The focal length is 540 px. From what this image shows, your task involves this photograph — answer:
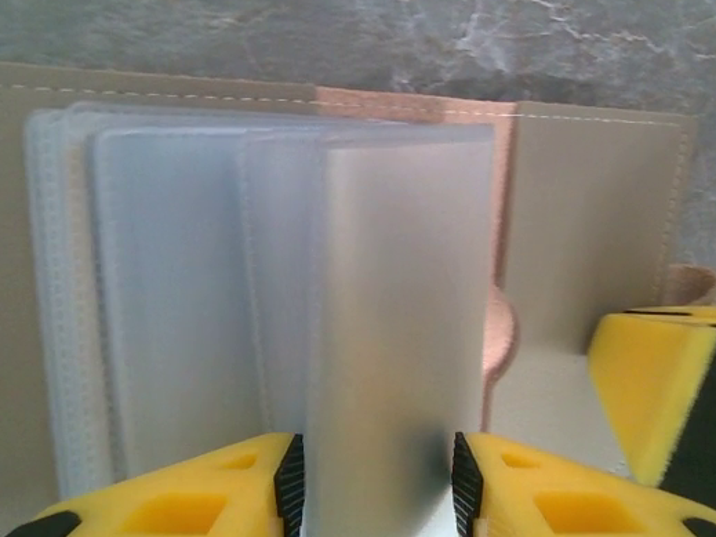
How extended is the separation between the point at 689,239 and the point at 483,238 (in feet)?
0.281

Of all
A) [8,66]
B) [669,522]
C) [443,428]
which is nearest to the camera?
[669,522]

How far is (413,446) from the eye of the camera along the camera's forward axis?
10.1cm

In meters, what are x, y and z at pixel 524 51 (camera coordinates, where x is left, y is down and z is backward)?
(-0.037, -0.049, -0.119)

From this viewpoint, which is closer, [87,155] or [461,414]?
[87,155]

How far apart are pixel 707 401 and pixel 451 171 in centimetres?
6.2

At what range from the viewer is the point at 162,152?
9.0cm

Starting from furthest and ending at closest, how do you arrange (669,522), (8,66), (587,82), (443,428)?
(587,82) > (443,428) > (8,66) > (669,522)

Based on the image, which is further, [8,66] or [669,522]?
[8,66]

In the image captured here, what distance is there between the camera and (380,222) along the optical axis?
3.50 inches

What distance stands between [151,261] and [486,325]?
7.3 centimetres

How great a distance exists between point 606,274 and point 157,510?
11.8 cm

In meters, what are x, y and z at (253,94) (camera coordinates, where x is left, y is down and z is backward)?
(0.019, -0.031, -0.097)

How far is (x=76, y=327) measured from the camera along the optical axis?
0.303 ft

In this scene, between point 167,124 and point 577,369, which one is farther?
point 577,369

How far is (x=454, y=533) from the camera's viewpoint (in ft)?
0.368

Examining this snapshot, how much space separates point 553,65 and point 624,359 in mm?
69

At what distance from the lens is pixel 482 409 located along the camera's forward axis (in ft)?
0.434

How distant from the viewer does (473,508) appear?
0.079m

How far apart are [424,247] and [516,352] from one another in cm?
5.1

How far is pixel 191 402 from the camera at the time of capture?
3.89 inches

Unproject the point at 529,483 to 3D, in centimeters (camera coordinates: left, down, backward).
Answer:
(-2.3, 2.8, -7.1)

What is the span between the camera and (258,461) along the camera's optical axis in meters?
0.080
